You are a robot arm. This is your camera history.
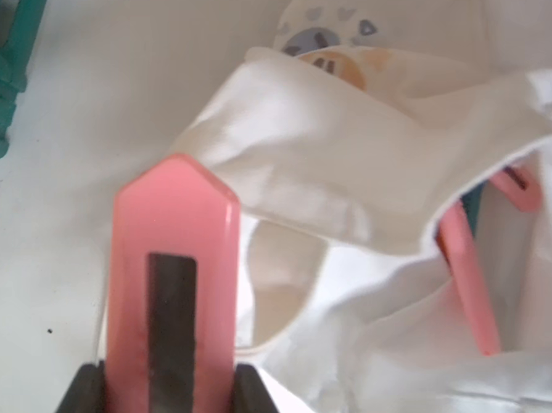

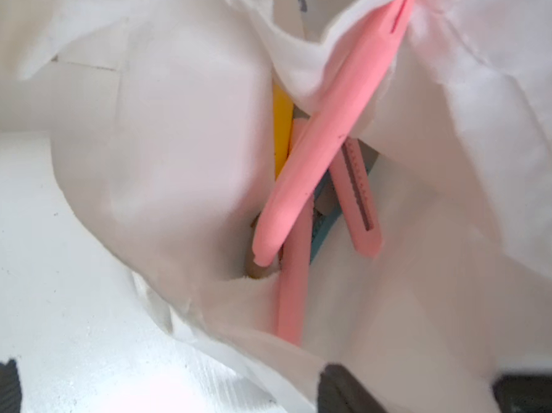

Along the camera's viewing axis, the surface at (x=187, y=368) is 266 millimetres out.
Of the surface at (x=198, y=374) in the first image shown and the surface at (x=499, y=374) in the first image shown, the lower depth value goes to the surface at (x=198, y=374) in the first image shown.
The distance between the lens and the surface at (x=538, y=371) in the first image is 228 millimetres.
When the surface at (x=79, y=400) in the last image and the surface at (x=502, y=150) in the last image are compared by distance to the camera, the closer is the surface at (x=502, y=150) in the last image.
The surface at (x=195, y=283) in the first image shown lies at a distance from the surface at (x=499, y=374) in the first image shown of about 191 millimetres.
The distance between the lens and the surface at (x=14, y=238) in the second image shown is 211 millimetres.
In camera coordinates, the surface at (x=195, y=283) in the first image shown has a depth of 82 millimetres.
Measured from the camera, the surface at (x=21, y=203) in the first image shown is 274 millimetres away.
